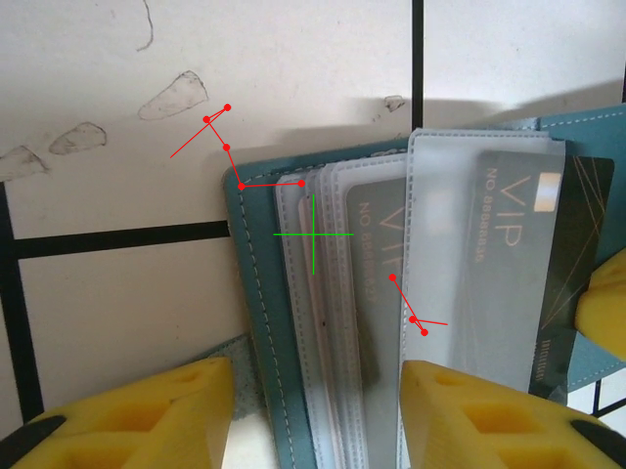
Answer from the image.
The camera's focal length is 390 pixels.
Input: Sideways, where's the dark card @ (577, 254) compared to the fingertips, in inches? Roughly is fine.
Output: 3 right
